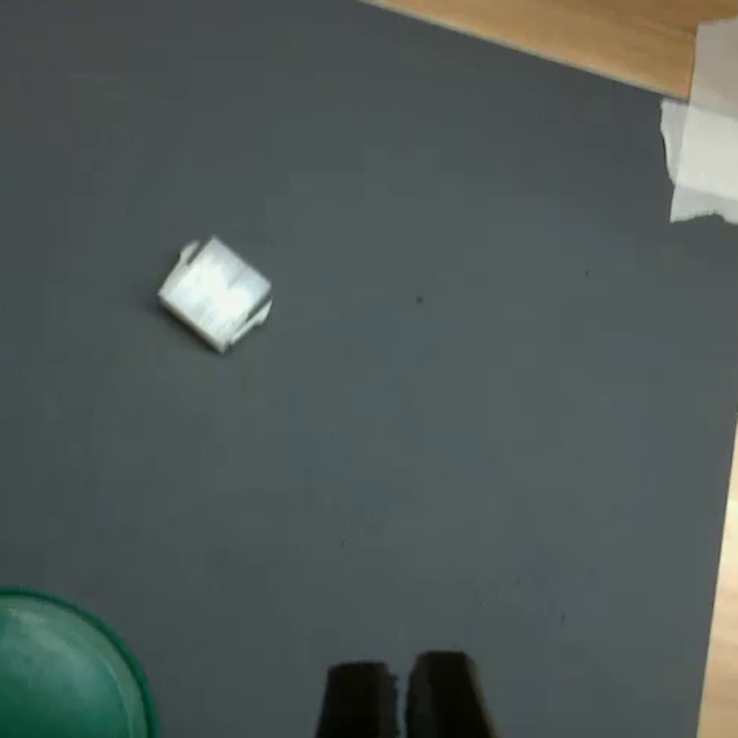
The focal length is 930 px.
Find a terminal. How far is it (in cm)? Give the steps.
Pixel: (217, 292)
Edges: (178, 260), (256, 327)
Apparent size = sqrt((256 - 178)**2 + (327 - 260)**2) = 103 px
Real size ~ 3.1 cm
Depth = focal length * real size / apparent size = 930 * 3.1 / 103 = 28.0 cm
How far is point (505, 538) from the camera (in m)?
0.29
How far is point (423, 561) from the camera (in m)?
0.28
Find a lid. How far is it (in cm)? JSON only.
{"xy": [5, 669], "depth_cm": 25.3}
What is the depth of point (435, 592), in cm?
28.0
